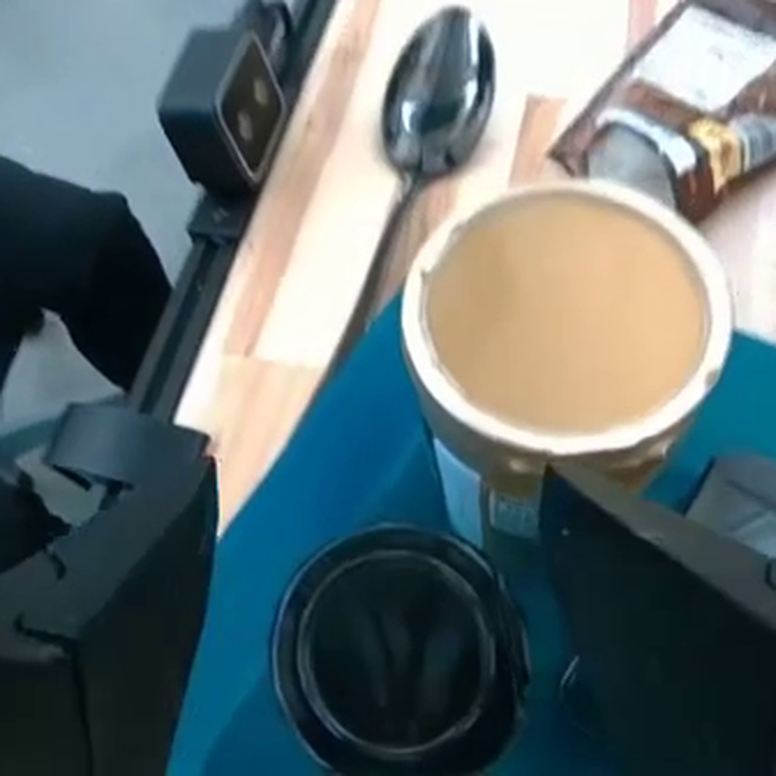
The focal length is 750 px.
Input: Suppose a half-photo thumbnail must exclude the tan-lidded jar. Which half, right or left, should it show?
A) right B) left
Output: B) left
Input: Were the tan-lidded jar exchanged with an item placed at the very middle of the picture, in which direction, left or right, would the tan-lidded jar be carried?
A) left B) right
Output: A) left
